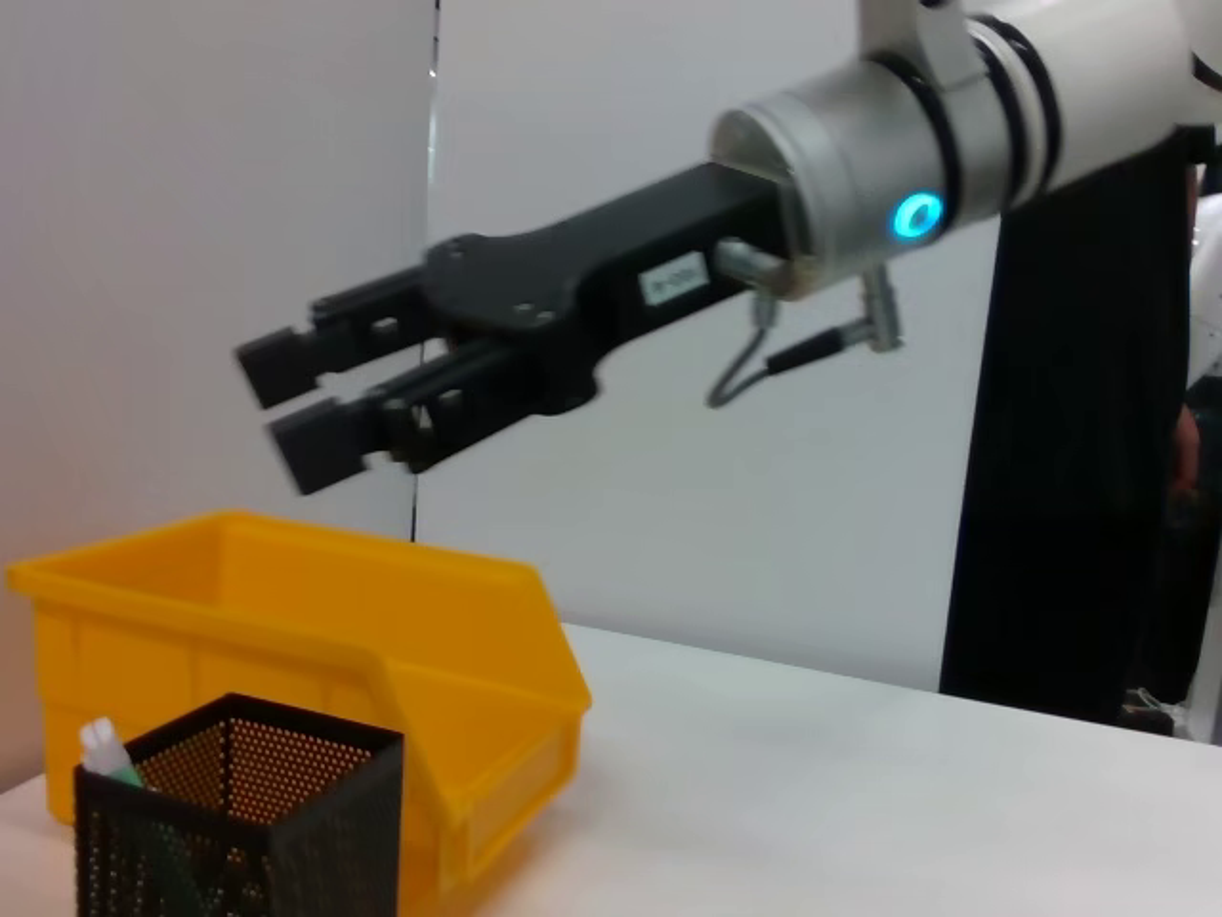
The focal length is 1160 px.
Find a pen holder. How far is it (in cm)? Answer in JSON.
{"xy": [252, 768], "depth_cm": 40.4}
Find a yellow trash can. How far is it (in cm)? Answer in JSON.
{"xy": [430, 644], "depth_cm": 56.9}
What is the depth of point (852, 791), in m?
0.61
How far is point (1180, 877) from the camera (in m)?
0.55
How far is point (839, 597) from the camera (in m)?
0.81
